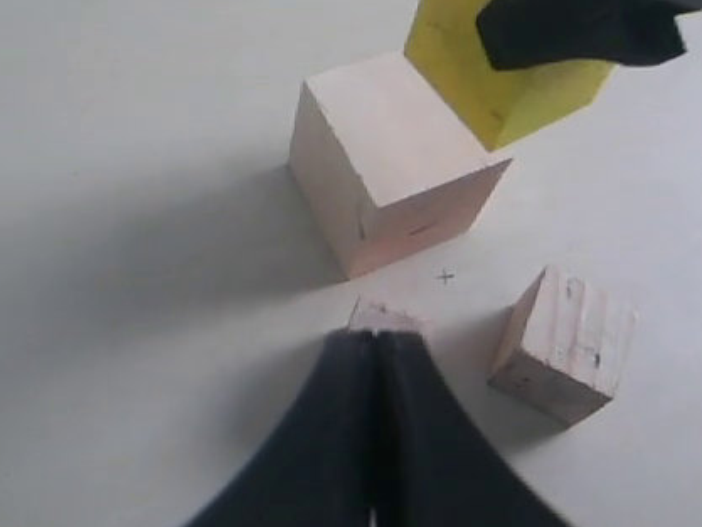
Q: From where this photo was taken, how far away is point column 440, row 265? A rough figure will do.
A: 46 centimeters
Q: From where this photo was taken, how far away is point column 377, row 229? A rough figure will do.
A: 40 centimeters
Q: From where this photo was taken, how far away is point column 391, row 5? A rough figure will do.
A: 54 centimeters
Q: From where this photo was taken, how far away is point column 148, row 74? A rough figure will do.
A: 48 centimeters
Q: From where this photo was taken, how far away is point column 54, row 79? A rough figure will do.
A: 47 centimeters
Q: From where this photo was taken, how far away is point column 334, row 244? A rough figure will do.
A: 44 centimeters
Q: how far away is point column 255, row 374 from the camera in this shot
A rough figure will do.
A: 42 centimeters
